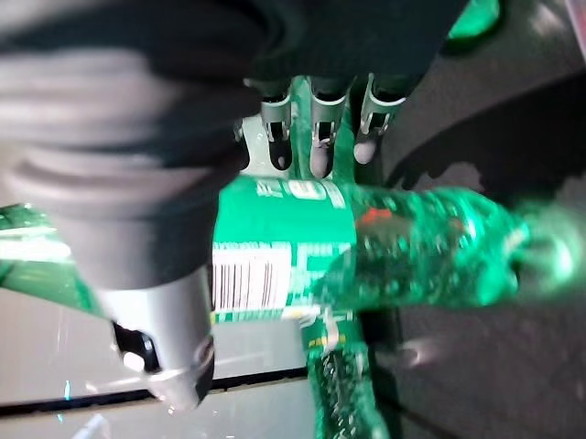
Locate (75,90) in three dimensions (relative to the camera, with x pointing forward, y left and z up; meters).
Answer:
(0.039, 0.028, 0.020)

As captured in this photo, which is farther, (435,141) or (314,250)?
(435,141)

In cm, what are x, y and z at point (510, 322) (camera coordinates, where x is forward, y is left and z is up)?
(16.6, -13.3, -5.1)

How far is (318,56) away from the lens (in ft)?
0.236

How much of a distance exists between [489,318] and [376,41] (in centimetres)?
17.6

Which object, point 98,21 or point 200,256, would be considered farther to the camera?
point 200,256

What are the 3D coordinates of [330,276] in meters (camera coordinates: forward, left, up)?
(0.111, -0.020, -0.017)

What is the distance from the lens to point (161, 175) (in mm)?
50

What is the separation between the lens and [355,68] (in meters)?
0.079

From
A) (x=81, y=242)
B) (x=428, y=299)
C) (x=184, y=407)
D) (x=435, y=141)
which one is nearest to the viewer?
(x=81, y=242)

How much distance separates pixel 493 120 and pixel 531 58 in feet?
0.112

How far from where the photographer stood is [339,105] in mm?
131

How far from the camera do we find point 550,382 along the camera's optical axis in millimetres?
151

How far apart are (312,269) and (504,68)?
17.2 cm

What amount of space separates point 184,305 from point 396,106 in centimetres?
11.7

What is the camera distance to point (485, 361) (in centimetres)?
17.8

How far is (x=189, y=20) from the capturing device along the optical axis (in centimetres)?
4.0

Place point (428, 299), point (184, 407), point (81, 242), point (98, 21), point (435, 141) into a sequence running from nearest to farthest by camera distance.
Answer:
point (98, 21)
point (81, 242)
point (184, 407)
point (428, 299)
point (435, 141)

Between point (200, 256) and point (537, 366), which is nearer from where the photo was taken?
point (200, 256)

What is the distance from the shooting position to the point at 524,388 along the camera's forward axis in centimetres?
16.2

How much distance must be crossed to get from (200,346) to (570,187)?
18.3cm

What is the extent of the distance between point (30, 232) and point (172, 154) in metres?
0.076

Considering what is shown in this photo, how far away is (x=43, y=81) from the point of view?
3.9cm
